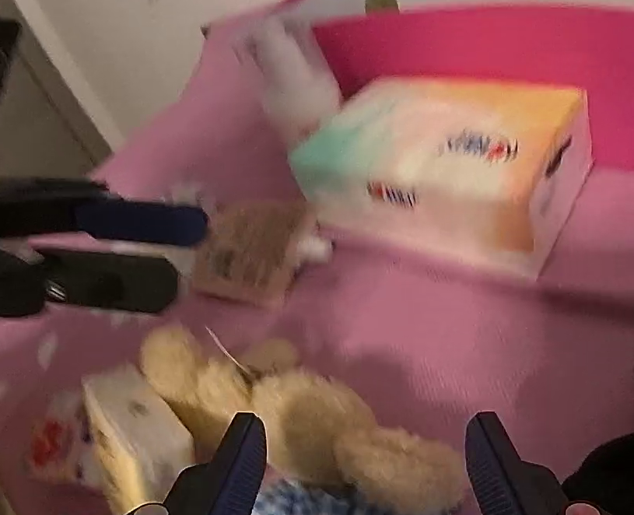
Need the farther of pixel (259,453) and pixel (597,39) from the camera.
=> Pixel (597,39)
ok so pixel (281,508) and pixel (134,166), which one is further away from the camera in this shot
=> Pixel (134,166)
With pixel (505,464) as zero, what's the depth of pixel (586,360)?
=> 0.071 metres
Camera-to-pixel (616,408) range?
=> 0.138 metres
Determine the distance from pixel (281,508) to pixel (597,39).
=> 0.222 metres
